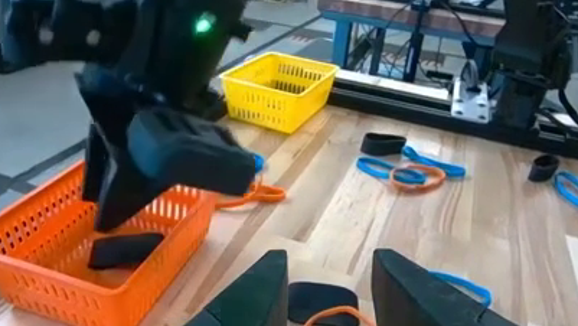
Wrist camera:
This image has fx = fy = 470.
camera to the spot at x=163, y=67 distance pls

24.2cm

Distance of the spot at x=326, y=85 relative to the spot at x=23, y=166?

193.1cm

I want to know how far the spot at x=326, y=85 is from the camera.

65.1cm

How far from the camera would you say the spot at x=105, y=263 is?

33.3cm

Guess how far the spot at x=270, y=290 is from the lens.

8.0cm

